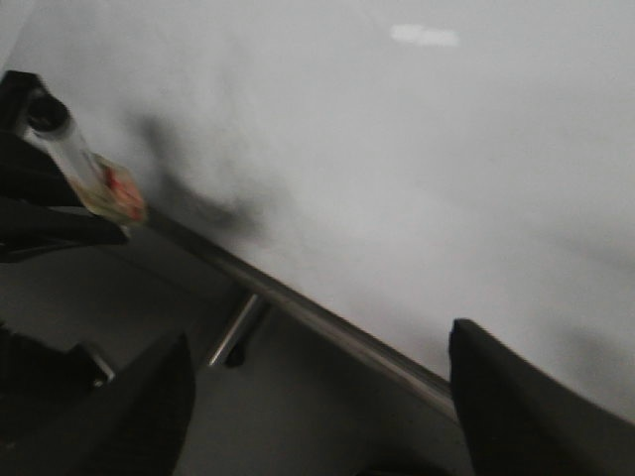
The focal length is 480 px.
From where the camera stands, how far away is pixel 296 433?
123.1 centimetres

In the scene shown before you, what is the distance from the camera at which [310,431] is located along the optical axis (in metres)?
1.214

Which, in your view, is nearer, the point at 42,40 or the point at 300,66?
the point at 300,66

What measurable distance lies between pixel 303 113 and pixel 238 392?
1.260 m

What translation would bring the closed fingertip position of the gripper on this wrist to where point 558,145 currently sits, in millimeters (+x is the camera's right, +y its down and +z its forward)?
(79, -60, 48)

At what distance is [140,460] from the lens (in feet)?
0.274

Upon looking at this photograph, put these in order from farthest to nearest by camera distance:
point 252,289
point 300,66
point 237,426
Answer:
point 237,426, point 252,289, point 300,66

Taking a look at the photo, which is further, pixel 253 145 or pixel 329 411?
pixel 329 411

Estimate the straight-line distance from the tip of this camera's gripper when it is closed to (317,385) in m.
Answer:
1.198

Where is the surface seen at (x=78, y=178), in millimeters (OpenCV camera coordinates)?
(-103, -21, 207)

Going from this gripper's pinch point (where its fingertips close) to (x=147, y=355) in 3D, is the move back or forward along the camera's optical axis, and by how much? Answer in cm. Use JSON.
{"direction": "back", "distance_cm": 1.9}

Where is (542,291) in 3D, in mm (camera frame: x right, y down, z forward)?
(85, 24, 188)

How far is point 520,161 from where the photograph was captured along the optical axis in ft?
0.577

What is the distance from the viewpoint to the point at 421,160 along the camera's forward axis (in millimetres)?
207

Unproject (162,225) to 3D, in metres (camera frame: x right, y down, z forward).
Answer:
(-0.141, -0.002, 0.430)

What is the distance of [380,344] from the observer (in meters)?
0.268

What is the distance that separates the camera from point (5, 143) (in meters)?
0.245

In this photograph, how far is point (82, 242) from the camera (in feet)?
0.815

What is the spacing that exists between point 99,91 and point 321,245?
28.1 centimetres

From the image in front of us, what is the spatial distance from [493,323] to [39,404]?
0.429 meters

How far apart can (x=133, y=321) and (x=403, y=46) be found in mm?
1306

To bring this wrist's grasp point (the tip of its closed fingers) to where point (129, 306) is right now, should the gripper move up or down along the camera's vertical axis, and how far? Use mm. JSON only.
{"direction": "down", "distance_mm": 181}

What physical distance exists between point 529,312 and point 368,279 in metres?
0.086

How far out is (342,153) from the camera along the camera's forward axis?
9.43 inches

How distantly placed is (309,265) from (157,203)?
199mm

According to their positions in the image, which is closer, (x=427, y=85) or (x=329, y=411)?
(x=427, y=85)

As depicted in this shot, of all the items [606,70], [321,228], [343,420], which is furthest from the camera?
[343,420]
